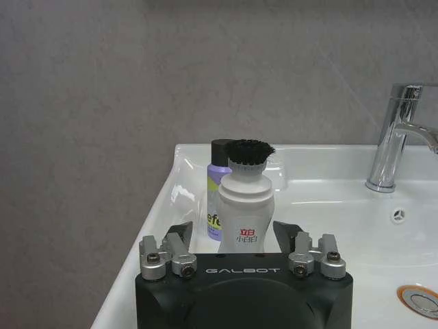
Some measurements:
Question: Does the gap between the lens and the spot at x=112, y=43 exceed 0.7 m? Write 1 for yes and 0 for no.
Answer: 0

Question: Between the washbasin at x=322, y=199 and the white cleanser at x=244, y=205, how far is it?
Answer: 0.340 m.

Question: From the spot at x=95, y=191, how far is the spot at x=200, y=192?
Answer: 0.245 m.

Question: Hey, which is nearer the camera, the white cleanser at x=244, y=205 or the washbasin at x=322, y=199?
Answer: The white cleanser.

Question: The spot at x=38, y=111 or the spot at x=64, y=295: which one is farther away from the camera?
Answer: The spot at x=64, y=295.

Question: In this picture, how far from the camera is the spot at x=200, y=192?
Answer: 0.486 m.

Question: Judging from the image, how far is the spot at x=38, y=111 from the spot at x=57, y=179?
Answer: 0.140 m.

Question: depth of the spot at x=95, y=191
Answer: 0.571 m.

